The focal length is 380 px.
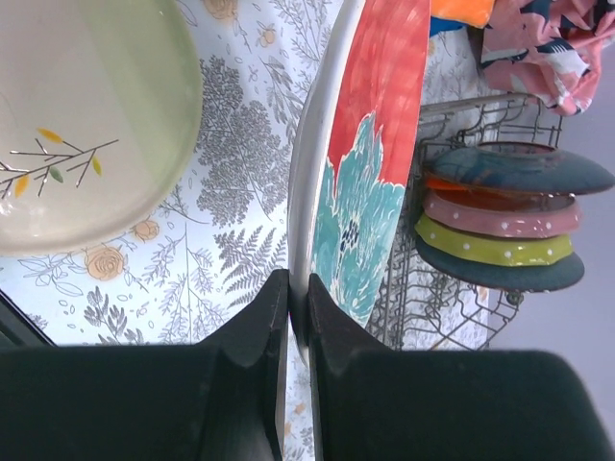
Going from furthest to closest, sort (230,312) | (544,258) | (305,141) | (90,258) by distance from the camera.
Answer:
(544,258), (230,312), (90,258), (305,141)

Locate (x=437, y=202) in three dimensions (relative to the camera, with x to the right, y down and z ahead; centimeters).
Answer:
(17.8, -4.1, 48.6)

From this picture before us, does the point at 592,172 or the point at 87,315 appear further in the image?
the point at 592,172

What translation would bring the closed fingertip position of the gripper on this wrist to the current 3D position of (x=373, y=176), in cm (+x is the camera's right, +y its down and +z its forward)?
(4.8, -5.4, 8.9)

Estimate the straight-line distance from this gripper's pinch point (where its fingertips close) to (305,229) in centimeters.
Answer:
3.1

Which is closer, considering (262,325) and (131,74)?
(262,325)

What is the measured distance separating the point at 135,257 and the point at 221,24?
0.644 ft

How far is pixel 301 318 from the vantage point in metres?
0.13

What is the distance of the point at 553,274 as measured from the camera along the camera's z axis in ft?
1.45

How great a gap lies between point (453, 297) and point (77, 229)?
0.69 meters

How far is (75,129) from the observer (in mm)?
242

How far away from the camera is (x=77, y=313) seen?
286 millimetres

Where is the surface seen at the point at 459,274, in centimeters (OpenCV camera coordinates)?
(19.5, 4.9, 45.8)

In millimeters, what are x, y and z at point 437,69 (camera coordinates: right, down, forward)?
(181, -216, 492)

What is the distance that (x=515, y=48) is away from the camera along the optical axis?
0.45 metres

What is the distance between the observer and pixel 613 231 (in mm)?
647

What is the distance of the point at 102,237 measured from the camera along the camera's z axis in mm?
274

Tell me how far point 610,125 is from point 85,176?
27.89 inches

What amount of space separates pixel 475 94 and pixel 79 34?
0.54m

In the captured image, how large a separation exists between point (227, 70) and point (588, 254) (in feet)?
2.43

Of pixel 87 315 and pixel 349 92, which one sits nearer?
pixel 349 92

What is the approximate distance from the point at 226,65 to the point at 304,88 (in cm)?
8.6

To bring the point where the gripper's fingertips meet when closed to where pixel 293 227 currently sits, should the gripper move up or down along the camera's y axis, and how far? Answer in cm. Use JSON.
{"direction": "up", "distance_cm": 2.0}

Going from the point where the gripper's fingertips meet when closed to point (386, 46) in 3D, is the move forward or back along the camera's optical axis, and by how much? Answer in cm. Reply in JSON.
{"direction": "forward", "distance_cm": 4.4}

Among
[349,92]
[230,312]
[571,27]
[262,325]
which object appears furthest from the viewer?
[571,27]

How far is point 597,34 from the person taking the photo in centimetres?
46.9

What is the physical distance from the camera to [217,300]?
0.37 meters
